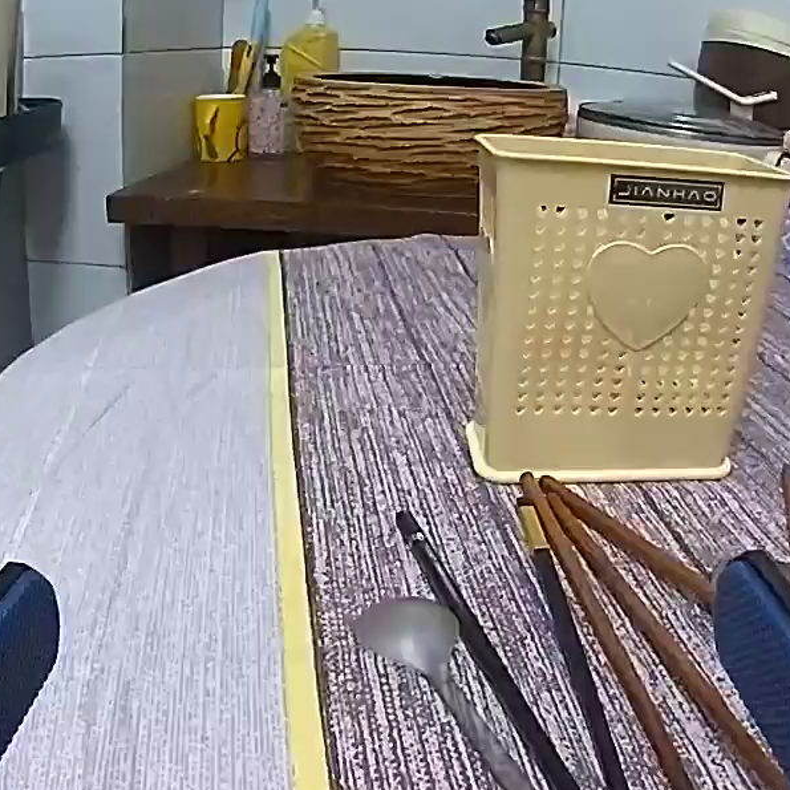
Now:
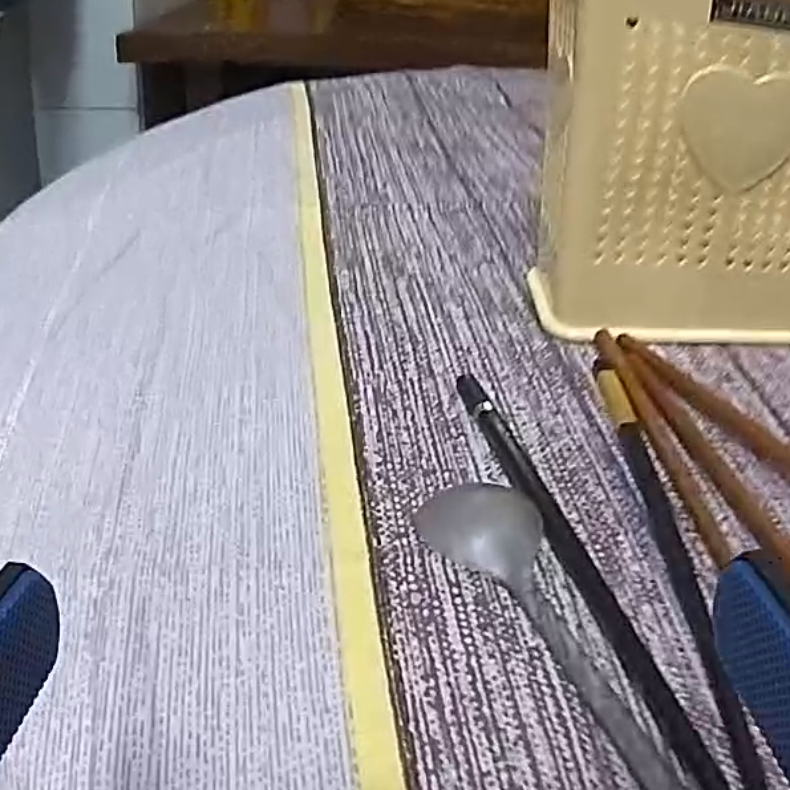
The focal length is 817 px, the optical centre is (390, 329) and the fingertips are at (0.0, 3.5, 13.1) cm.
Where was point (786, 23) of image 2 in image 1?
[677, 199]
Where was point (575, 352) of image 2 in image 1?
[502, 492]
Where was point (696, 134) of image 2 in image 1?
[601, 301]
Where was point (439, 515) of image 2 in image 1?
[374, 622]
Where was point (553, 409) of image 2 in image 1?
[478, 539]
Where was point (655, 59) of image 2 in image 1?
[562, 238]
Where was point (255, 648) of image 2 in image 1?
[218, 721]
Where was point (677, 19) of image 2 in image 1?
[581, 202]
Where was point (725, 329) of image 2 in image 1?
[637, 469]
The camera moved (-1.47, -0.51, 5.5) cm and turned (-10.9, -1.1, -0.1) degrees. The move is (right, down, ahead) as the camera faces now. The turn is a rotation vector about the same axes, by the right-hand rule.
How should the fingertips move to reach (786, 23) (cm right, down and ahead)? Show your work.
Same point in image 1: (677, 199)
Lens distortion: too large to triangulate
Depth ≈ 25.4 cm
Right of the camera ≈ 14.3 cm
Down from the camera ≈ -11.0 cm
Offset = (right, down, depth) - fingertips = (14.3, -11.0, 25.4) - (0.0, 3.5, 13.1) = (14.3, -14.5, 12.3) cm
If I closed now, would that point be between the fingertips? no
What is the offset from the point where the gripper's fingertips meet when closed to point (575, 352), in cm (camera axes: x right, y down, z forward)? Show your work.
Same point in image 1: (502, 492)
Lens distortion: small
Without the rotation = (502, 492) rotated by (10.9, 1.1, 0.1) degrees = (516, 335)
Shift in x = 516 - 575 = -59 px
Pixels from centre = 516 - 390 = 126 px
Depth = (focal length · move right - pixels from centre · move ahead) / shift = (817 · (-1.47) - 126 · 5.5) / (-59) = (-1200.99 - 693) / (-59) = -1893.99 / (-59) = 32.1 cm
Right of the camera ≈ 7.4 cm
Down from the camera ≈ 0.9 cm
Offset = (right, down, depth) - fingertips = (7.4, 0.9, 32.1) - (0.0, 3.5, 13.1) = (7.4, -2.6, 19.0) cm
If I closed now, would that point be between the fingertips? no
